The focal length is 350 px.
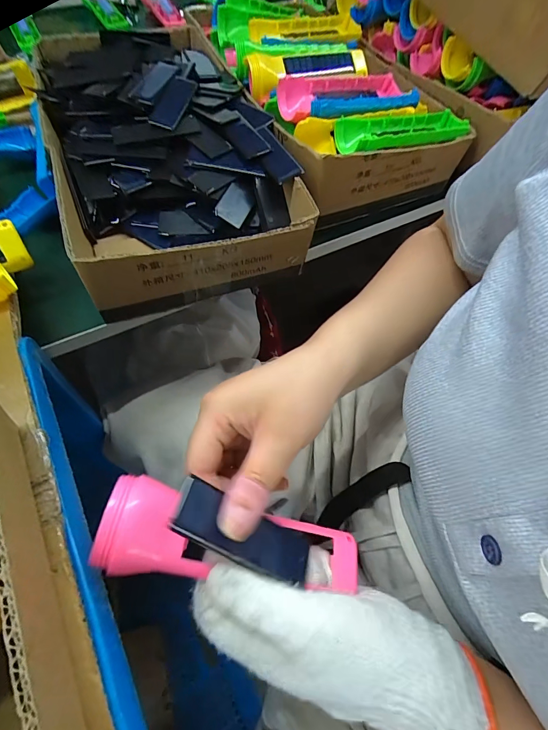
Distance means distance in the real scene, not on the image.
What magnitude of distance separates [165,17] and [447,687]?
42.09 inches

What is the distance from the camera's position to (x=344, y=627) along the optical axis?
171 millimetres

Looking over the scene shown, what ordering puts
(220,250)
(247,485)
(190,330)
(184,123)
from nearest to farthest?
(247,485)
(220,250)
(184,123)
(190,330)

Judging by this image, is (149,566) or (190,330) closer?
(149,566)

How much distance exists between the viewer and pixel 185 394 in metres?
0.428

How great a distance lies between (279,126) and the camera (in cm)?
38.8

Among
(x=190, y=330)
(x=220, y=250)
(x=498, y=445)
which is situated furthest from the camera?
(x=190, y=330)

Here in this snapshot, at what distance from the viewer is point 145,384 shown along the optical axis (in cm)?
47.7

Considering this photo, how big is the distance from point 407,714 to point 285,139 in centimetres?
46.0

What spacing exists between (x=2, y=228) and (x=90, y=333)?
11.1cm

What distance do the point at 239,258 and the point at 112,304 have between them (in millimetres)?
119

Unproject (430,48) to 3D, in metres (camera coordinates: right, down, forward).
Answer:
(0.211, -0.428, 0.484)

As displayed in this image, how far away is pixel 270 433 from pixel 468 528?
4.27 inches

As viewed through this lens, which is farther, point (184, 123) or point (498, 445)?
point (184, 123)

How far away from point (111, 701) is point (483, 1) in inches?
25.83

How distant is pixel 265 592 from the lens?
0.181 metres

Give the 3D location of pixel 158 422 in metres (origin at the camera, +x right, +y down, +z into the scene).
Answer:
(-0.137, 0.068, 0.416)

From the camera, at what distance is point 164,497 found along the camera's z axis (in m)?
0.204

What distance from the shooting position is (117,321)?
33.4 centimetres

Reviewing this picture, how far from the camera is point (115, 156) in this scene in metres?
0.364

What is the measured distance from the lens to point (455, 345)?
0.640 feet

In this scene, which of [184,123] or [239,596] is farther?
[184,123]

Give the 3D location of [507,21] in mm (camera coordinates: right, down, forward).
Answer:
(256, -379, 396)
